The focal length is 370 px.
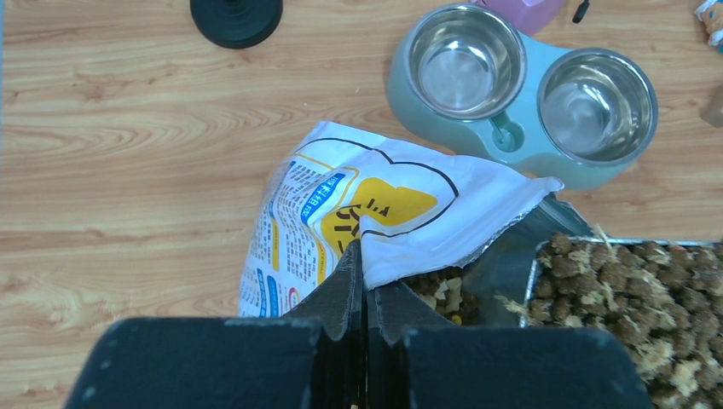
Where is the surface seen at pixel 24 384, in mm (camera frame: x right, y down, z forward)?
(-378, 194, 402)

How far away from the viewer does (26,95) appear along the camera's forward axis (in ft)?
1.43

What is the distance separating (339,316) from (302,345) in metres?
0.05

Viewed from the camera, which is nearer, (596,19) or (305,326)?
(305,326)

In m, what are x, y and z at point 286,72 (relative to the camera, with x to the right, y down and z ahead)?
(-0.099, -0.165, 0.444)

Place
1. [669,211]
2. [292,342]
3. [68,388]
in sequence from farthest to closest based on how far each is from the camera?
[669,211]
[68,388]
[292,342]

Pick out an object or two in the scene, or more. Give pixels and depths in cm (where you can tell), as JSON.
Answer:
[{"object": "teal twin-bowl feeder", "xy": [520, 141], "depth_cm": 39.0}, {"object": "wooden table", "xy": [128, 153], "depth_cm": 43.0}, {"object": "printed bag", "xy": [401, 200]}]

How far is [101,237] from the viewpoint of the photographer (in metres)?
0.42

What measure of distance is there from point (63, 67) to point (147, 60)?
3.92 inches

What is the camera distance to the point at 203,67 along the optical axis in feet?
1.45

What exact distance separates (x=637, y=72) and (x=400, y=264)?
43.8cm

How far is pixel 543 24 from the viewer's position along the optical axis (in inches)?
17.65

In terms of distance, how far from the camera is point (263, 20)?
17.11 inches

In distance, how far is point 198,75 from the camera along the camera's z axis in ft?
1.45

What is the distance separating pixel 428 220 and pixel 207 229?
360mm

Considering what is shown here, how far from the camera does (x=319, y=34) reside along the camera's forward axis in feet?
1.48

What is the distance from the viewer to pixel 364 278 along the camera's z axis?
0.11 meters

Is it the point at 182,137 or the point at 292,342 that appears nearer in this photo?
the point at 292,342
